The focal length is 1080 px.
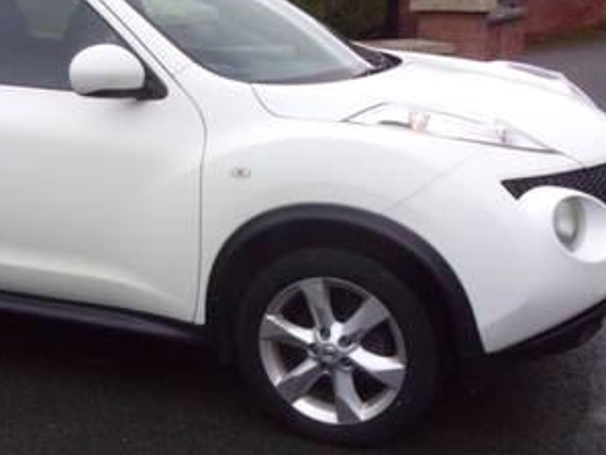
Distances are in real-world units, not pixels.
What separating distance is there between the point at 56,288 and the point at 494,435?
1.77 meters

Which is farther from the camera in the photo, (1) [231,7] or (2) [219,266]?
(1) [231,7]

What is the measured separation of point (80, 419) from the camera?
4165mm

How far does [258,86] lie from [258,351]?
3.17ft

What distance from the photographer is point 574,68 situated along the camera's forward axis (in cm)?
1505

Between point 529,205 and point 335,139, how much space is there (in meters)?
0.67

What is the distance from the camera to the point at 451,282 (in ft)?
11.8

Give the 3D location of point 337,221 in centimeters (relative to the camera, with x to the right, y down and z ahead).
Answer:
(11, -2, 369)

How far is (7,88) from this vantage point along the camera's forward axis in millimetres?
4248

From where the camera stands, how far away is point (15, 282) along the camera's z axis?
4312 mm

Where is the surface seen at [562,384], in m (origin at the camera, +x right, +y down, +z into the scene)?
(1.05, 0.64, 4.55)

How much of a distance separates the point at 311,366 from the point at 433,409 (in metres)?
0.67

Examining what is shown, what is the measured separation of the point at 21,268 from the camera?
427 centimetres

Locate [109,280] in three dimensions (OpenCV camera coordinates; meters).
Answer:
(-0.74, 0.20, 4.10)

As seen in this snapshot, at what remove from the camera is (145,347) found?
4.96 m

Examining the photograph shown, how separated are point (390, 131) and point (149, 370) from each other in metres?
1.66

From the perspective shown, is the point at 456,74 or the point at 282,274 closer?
the point at 282,274

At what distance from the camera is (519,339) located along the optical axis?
3.63 metres

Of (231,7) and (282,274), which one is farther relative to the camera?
(231,7)

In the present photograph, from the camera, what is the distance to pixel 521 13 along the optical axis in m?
12.8

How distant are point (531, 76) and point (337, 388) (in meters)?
1.89
